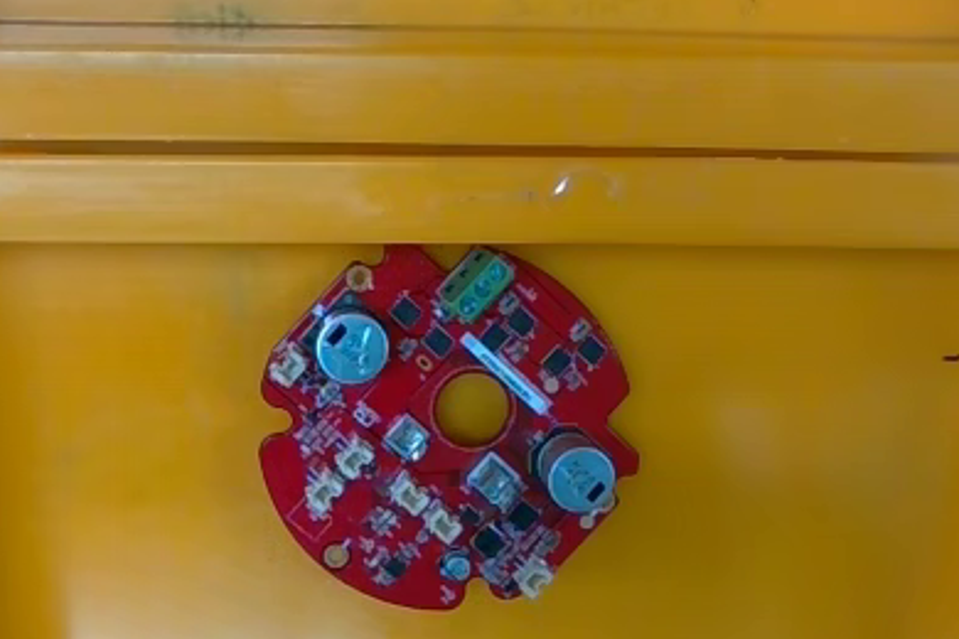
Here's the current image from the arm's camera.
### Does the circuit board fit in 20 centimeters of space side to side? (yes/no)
Yes.

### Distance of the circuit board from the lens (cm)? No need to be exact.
24 centimeters.

